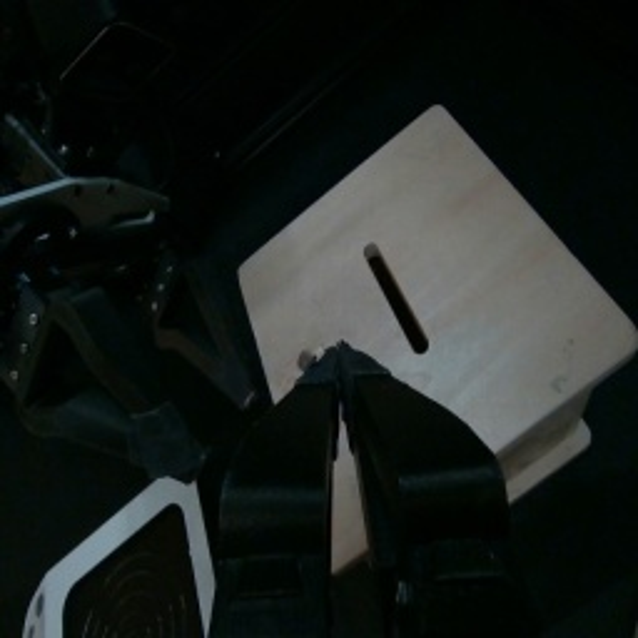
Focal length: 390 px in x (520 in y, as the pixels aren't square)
Depth check: which is nearer the camera, the point at 419,482 or the point at 375,407?
Answer:
The point at 419,482
Is it more than 4 cm from the camera to the point at 427,591? (yes/no)
Answer:
Yes
Check whether the distance from the camera to the point at 317,442 exceeds 10 cm. (yes/no)
Answer:
No
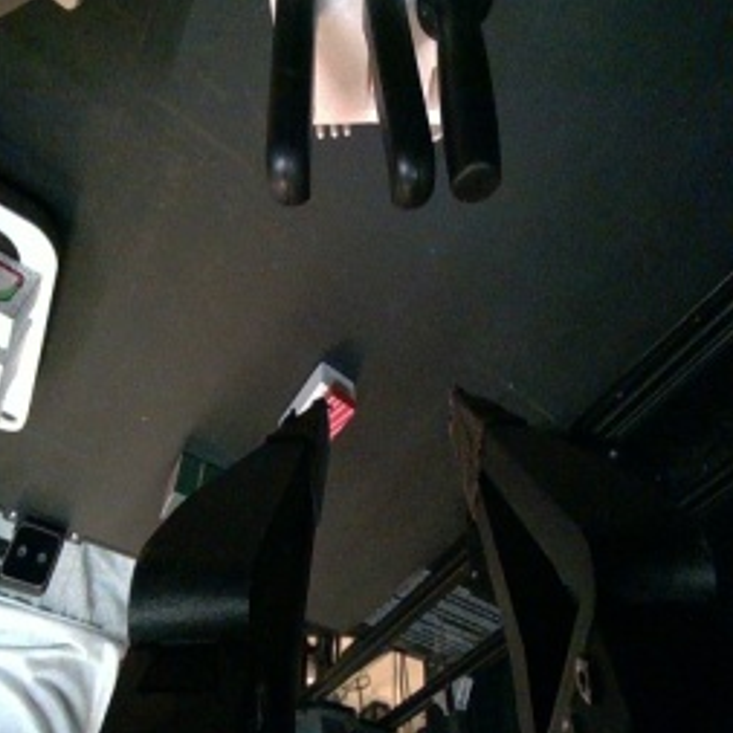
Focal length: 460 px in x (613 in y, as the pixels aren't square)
Depth check: which is nearer the camera, the point at 175,604 or the point at 517,627?
Answer:
The point at 175,604
Is it more than 11 cm from the camera to the point at 189,606? (yes/no)
Answer:
No
Check whether the distance from the camera to the point at 169,667 exceeds 4 cm. (yes/no)
Answer:
Yes
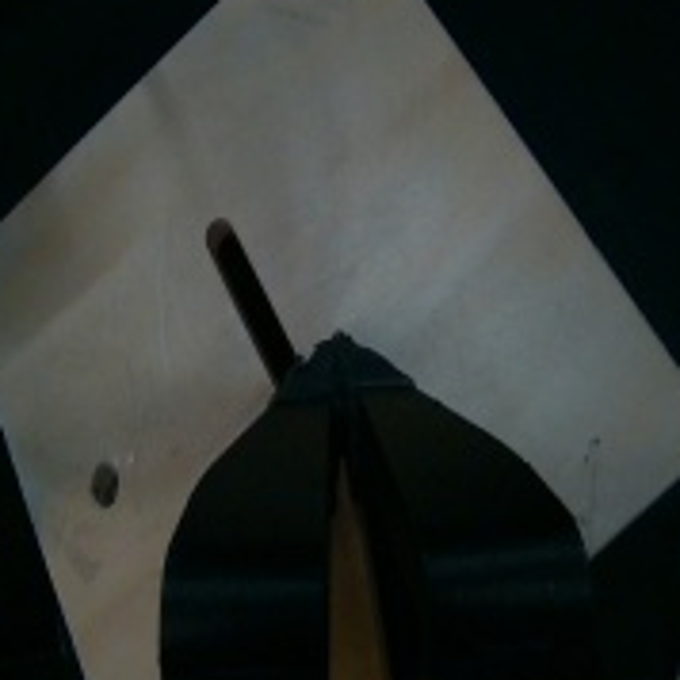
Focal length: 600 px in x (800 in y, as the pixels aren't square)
Depth check: which is nearer the camera, the point at 261,624 or the point at 338,368?
Answer:
The point at 261,624
Is it more than 7 cm from the camera to the point at 399,448? (yes/no)
Answer:
Yes
Check whether the distance from the camera to the point at 192,632 exceeds 3.4 cm. (yes/no)
Answer:
Yes
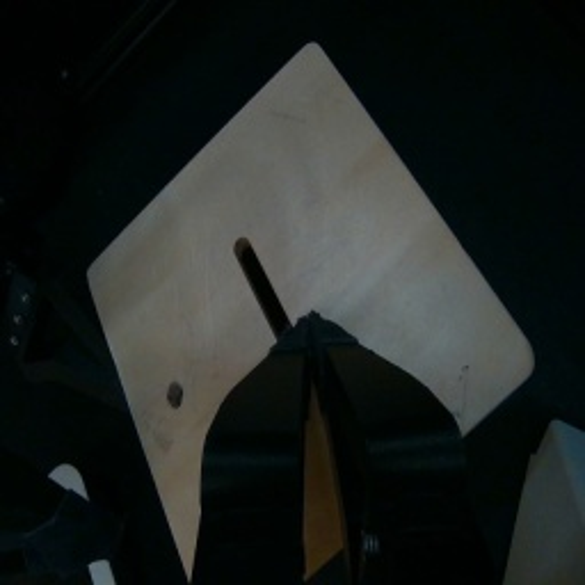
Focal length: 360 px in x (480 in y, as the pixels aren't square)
Depth check: which is nearer the camera, the point at 405,355 or the point at 261,396?
Answer:
The point at 261,396
Is it more than 29 cm from the camera to the point at 188,430? (yes/no)
Answer:
No
Check whether the distance from the camera to the point at 273,122 exceeds 10 cm. (yes/no)
Answer:
Yes
